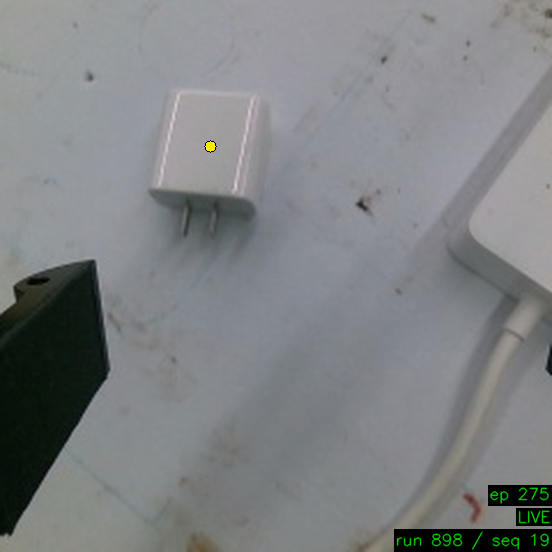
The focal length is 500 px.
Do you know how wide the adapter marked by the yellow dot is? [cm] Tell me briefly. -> I'd put it at 4.7 cm.
